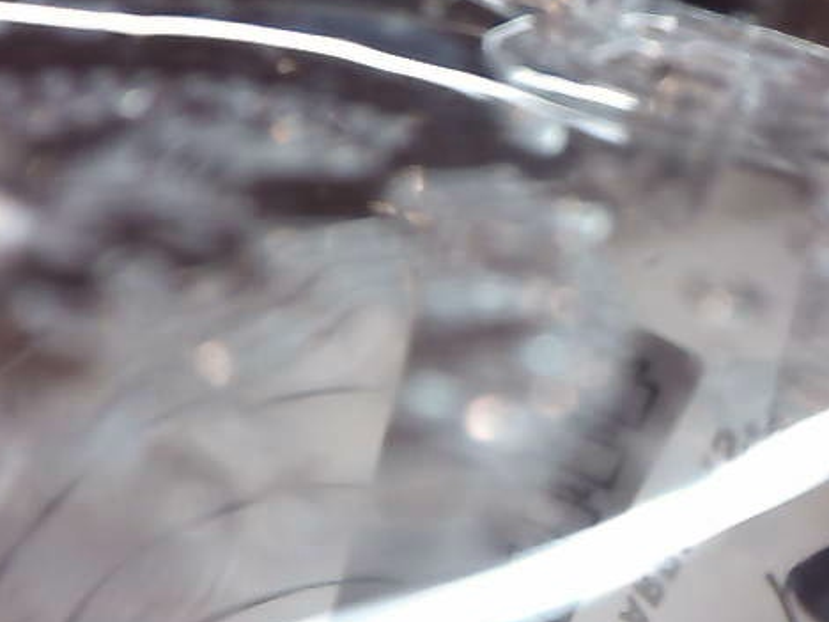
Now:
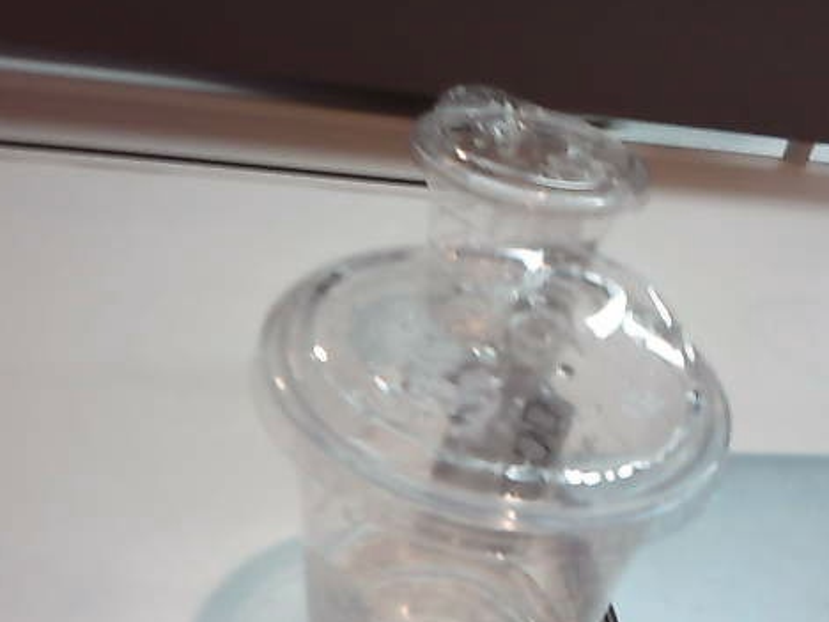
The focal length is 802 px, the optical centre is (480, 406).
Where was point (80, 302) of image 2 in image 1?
out of view
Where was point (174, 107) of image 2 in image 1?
out of view
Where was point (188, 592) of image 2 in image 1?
out of view
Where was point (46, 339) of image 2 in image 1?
out of view
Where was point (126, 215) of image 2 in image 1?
out of view
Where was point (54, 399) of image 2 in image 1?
out of view
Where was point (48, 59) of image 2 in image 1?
out of view
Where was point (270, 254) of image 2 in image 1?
out of view
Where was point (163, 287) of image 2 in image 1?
out of view
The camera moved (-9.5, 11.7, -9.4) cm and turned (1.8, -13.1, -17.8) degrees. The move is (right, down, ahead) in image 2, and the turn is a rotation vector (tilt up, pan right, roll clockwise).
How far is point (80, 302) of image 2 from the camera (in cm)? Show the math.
Match in image 1: out of view, so can't triangulate
Estimated depth ≈ 37.1 cm
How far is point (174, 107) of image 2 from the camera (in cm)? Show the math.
Match in image 1: out of view, so can't triangulate
Estimated depth ≈ 58.5 cm
